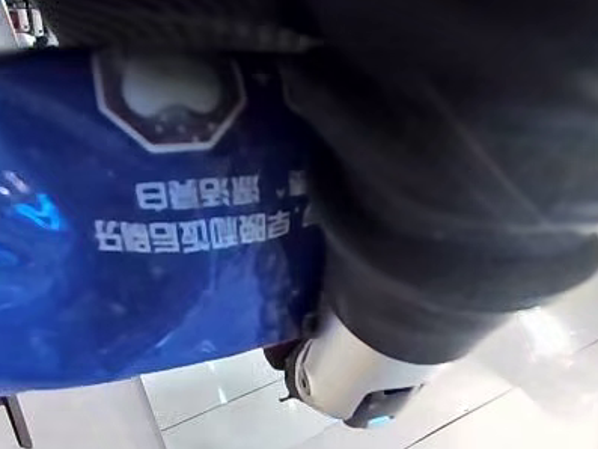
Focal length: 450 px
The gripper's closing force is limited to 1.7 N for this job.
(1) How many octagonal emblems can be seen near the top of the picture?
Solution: There is one octagonal emblem.
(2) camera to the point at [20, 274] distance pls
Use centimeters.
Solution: 7 centimeters
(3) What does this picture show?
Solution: It shows a close view of a glossy blue package with white Chinese writing beside a black and silver cylindrical part, above a light tiled floor.
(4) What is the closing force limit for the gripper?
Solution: 1.7 N
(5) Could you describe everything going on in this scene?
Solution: A shiny blue package with upside-down white Chinese characters and a tooth-like picture fills the left side. A thick, dark cylindrical part with a silver section at its end reaches in from the upper right. Below them is a pale, glossy floor with thin dark lines between its tiles.
